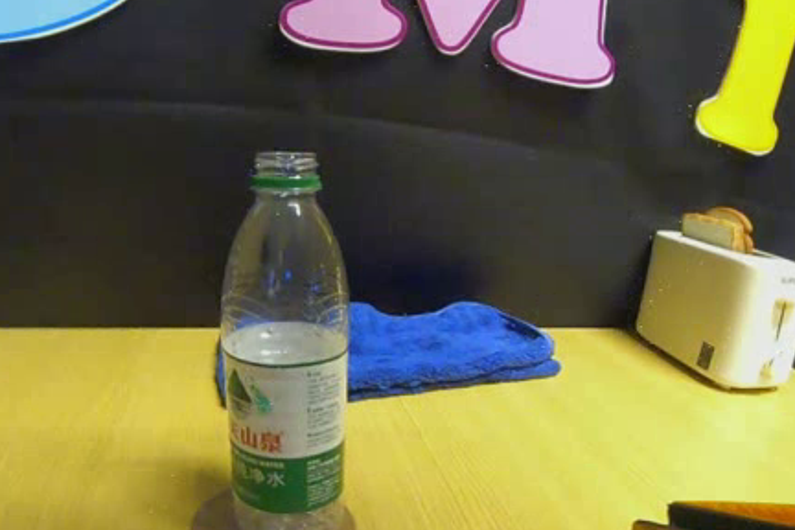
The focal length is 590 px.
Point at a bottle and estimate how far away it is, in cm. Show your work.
Pixel: (280, 299)
Edges: (221, 352), (346, 352)
Size in the image = 346 - 221 = 125 px
Physical size ~ 6.0 cm
Distance from the camera = focal length * physical size / size in the image = 590 * 6.0 / 125 = 28.3 cm
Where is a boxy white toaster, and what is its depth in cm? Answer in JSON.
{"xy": [722, 313], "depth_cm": 54.7}
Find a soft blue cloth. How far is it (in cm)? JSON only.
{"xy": [459, 345], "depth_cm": 61.3}
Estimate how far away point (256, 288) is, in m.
0.260
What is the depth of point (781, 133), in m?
0.545
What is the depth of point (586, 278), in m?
0.697
